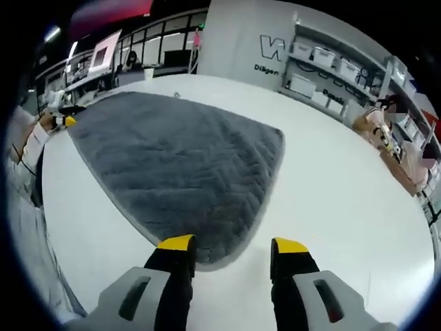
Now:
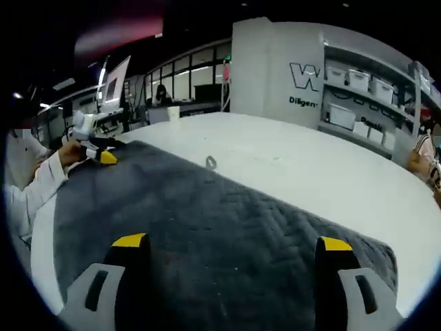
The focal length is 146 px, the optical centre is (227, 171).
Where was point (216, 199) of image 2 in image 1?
[178, 105]
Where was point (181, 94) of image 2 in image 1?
[150, 59]
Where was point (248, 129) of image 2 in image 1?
[205, 83]
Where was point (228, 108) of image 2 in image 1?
[195, 71]
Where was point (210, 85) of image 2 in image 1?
[180, 51]
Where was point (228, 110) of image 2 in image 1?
[195, 73]
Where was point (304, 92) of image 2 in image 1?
[270, 61]
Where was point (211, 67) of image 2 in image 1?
[183, 34]
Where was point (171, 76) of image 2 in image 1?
[142, 42]
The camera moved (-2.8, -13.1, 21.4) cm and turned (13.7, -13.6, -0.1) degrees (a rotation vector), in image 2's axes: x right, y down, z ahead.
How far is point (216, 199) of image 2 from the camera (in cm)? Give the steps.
Same point in image 1: (178, 105)
Lens distortion: too large to triangulate
Depth by eye ≈ 20.2 cm
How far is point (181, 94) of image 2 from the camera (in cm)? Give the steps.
Same point in image 1: (150, 59)
Lens distortion: too large to triangulate
Depth by eye ≈ 420.6 cm
